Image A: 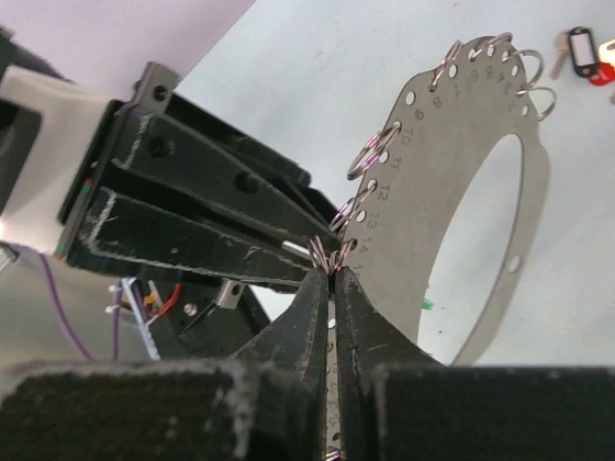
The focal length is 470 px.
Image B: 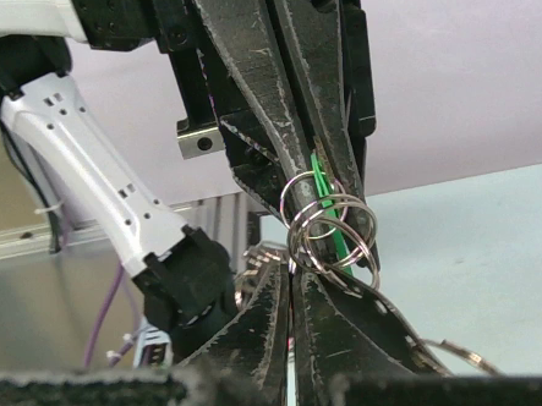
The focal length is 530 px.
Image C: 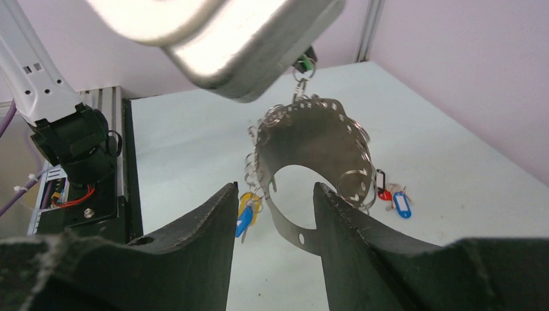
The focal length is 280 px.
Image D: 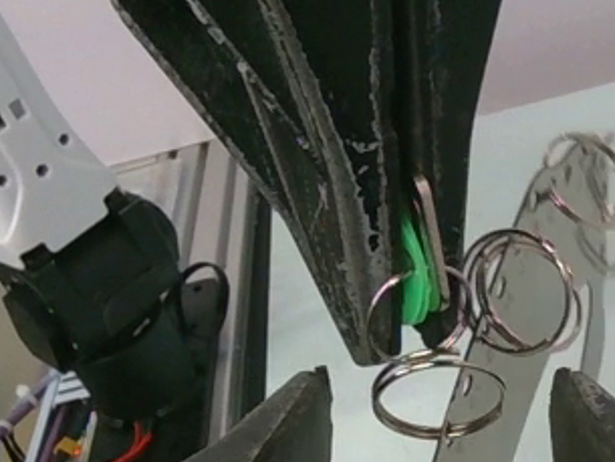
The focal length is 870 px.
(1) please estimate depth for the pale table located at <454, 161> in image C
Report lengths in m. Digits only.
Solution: 0.556
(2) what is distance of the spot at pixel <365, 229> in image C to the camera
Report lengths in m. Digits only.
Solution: 0.083
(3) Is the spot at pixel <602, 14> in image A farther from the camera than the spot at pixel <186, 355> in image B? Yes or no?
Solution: no
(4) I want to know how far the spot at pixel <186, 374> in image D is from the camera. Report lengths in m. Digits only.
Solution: 0.526
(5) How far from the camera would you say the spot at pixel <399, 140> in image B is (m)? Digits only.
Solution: 0.801
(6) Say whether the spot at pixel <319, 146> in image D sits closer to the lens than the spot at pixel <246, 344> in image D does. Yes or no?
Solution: yes
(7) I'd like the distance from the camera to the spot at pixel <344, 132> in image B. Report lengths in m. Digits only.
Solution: 0.147
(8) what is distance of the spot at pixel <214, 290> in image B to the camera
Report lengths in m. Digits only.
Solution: 0.509
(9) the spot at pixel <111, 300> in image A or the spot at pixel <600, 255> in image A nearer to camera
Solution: spot at pixel <600, 255> in image A
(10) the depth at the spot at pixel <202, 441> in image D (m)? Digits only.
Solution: 0.506
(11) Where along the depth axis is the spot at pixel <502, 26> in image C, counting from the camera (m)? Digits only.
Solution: 0.534
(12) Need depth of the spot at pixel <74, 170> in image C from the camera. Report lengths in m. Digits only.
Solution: 0.425
